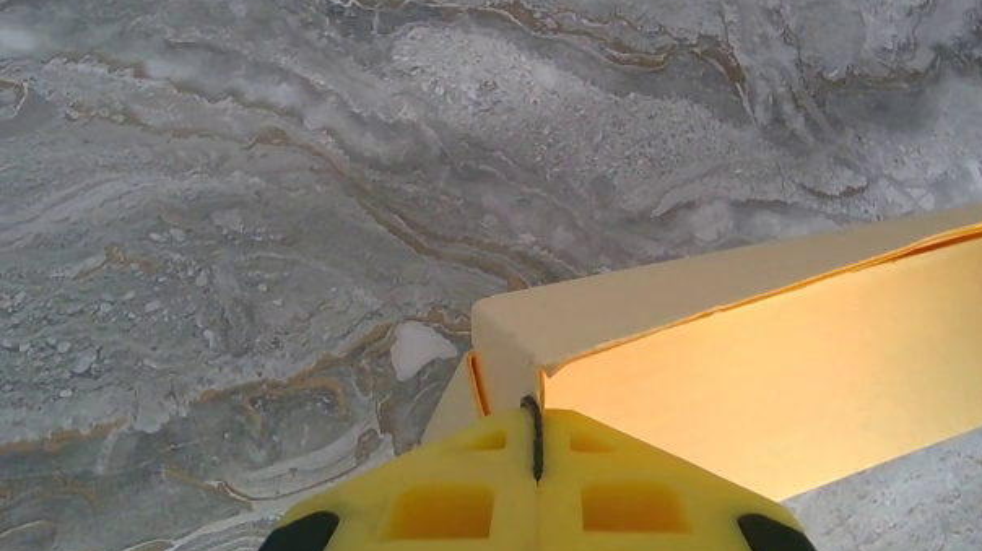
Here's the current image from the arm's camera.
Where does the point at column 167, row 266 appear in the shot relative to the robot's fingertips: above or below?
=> The point at column 167, row 266 appears above the robot's fingertips in the shot.
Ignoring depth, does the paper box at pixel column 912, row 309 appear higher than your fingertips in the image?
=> Yes.
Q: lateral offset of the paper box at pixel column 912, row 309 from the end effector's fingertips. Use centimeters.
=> Just about 8.2 centimeters to the right.
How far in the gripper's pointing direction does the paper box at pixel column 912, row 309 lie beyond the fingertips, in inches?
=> 1.8 inches from the fingertips.
